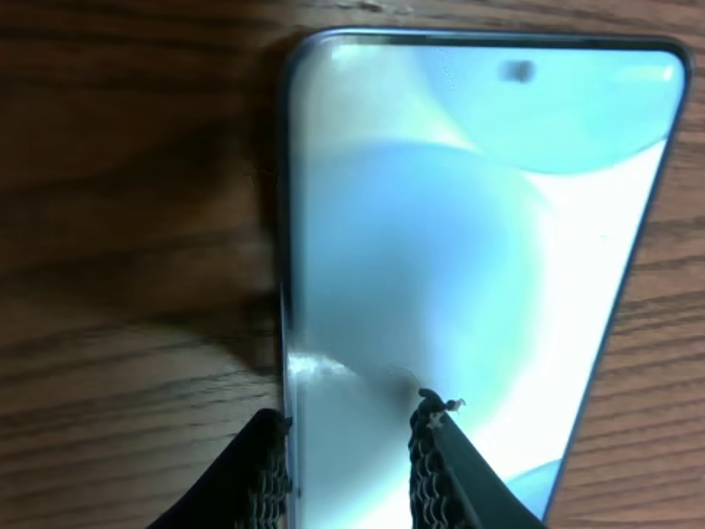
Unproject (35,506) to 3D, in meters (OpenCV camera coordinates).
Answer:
(-0.075, 0.057, 0.108)

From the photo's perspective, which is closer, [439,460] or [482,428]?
[439,460]

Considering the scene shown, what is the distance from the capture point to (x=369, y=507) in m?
0.12

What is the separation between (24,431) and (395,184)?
0.09 meters

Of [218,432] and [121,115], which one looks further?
[218,432]

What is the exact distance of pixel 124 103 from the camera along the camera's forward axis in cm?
7.7

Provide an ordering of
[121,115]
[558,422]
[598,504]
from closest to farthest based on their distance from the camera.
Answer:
[121,115] < [558,422] < [598,504]

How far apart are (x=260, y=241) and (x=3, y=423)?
0.223 feet

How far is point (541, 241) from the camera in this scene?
0.10m

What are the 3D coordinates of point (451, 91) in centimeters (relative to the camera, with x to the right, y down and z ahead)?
(1.7, -2.9, 8.1)

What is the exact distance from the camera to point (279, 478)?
0.325 ft

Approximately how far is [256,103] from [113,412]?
0.07m

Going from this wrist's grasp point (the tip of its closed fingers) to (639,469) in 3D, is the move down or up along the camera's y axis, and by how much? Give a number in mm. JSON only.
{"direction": "down", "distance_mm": 31}

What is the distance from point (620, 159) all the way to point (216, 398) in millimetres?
98

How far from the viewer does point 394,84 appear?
0.258 ft

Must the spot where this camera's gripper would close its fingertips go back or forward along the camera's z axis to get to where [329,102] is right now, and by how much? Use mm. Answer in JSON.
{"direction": "back", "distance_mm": 17}

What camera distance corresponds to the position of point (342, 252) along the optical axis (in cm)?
8.9

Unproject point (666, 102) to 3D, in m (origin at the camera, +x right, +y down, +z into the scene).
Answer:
(0.059, -0.031, 0.092)

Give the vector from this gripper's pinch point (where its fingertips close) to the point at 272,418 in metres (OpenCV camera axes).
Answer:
(-0.010, -0.005, -0.004)

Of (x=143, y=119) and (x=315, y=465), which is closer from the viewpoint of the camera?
(x=143, y=119)

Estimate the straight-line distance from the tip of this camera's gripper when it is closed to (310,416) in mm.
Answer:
10

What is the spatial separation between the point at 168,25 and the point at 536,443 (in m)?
0.12

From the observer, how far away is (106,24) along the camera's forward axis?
7.2 cm

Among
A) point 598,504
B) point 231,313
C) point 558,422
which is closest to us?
point 231,313

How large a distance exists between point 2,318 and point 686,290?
0.16 meters

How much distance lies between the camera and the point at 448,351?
0.10m

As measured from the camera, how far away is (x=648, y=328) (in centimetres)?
12.7
